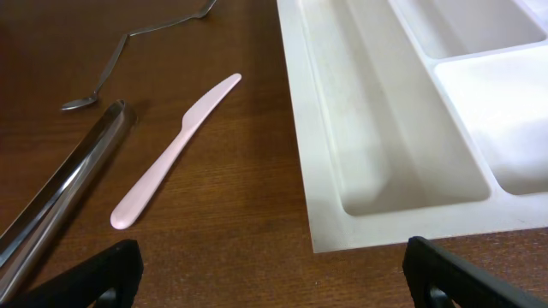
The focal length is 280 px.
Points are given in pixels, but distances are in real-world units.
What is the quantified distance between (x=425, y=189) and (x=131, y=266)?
179 mm

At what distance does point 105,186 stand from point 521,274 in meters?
0.301

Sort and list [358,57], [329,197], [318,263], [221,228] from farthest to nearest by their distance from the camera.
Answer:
[358,57], [221,228], [318,263], [329,197]

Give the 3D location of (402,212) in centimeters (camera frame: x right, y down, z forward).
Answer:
(6.8, 3.1, 14.8)

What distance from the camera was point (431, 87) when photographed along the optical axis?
0.600 ft

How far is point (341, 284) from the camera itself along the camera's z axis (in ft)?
0.561

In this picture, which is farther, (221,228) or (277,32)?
(277,32)

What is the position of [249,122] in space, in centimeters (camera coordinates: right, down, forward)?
(-2.3, -2.9, 24.8)

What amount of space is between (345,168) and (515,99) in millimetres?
138

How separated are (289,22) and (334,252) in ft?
0.589

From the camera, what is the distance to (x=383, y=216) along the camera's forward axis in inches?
5.83

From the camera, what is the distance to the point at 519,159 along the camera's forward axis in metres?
0.194

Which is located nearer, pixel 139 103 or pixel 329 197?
pixel 329 197

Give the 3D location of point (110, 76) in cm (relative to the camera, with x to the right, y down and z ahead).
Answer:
(-19.0, -9.0, 31.7)

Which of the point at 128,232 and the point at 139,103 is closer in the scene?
the point at 128,232

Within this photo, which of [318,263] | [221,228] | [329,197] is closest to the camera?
[329,197]

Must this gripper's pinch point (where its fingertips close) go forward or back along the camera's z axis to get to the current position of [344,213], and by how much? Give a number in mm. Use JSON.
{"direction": "forward", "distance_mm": 56}

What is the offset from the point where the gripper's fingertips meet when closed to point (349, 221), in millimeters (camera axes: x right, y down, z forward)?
(41, 2, 54)

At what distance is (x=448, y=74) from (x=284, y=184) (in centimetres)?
13.8

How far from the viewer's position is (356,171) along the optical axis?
0.206 meters

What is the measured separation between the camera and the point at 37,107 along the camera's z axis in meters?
0.310

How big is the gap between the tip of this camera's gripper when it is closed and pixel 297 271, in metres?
0.094

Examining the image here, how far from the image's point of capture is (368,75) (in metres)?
0.253

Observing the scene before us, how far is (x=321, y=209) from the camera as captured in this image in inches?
6.07

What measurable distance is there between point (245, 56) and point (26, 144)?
242 mm

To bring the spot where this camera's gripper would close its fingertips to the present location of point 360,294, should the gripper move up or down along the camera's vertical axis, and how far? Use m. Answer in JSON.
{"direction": "down", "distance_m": 0.051}

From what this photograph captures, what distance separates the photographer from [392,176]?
199 millimetres
